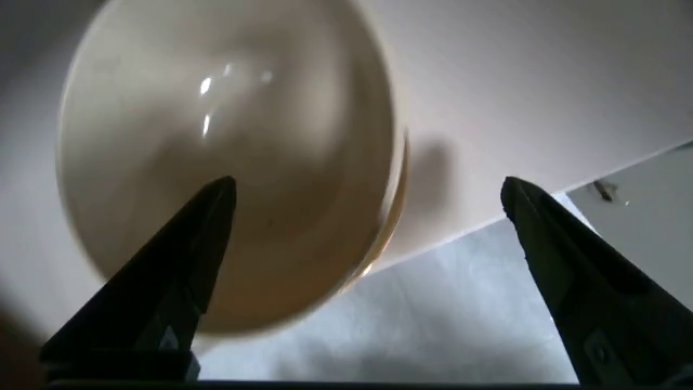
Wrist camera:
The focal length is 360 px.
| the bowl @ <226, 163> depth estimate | 18.3 centimeters |
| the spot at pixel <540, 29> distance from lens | 17.8 centimeters |
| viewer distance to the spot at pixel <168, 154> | 18.0 centimeters |
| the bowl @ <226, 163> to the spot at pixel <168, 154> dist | 3.0 centimeters |
